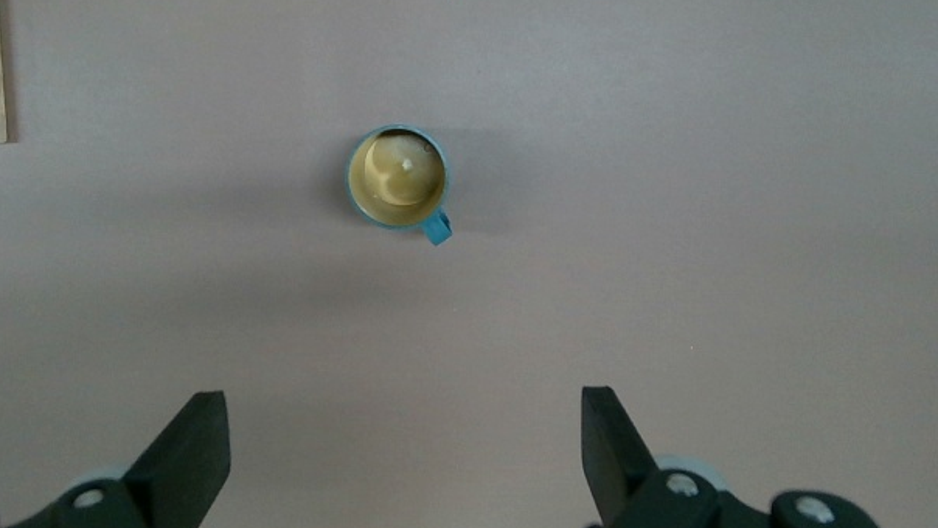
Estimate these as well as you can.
Answer left or right: which side of the hand is the cup on in the photo? Left
fingertips short of the handle after moving the gripper 300 mm forward? True or false? True
Is the handle more than 36 mm from where the gripper's forward line would pass? True or false? False
Based on this camera view, which vertical direction (up or down) moves the gripper toward the cup? Up
